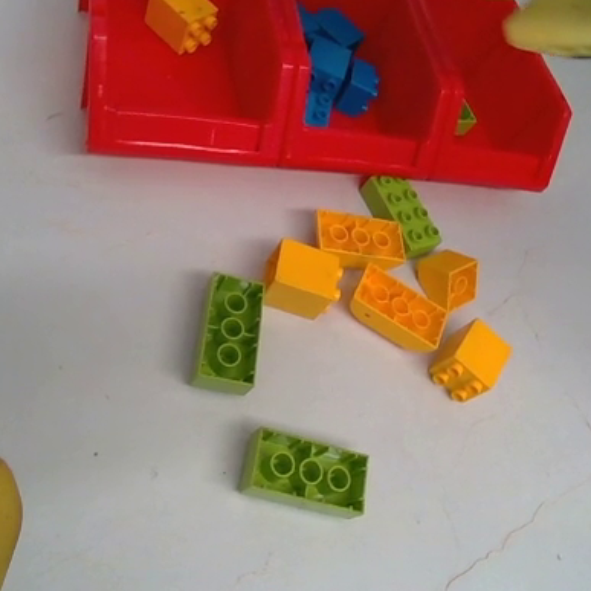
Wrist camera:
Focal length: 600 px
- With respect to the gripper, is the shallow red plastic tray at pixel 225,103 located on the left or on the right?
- Left.
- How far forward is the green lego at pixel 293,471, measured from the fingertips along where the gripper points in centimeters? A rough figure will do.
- About 17cm.
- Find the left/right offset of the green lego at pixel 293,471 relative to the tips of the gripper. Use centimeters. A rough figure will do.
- Left by 1cm.
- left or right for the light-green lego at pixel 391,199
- Right.
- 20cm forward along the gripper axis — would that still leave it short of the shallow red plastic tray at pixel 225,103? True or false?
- True.
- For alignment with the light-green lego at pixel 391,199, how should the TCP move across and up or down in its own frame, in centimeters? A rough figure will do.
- Right by 6cm, down by 7cm.
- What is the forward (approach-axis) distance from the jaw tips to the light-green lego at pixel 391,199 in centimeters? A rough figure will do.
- About 34cm.
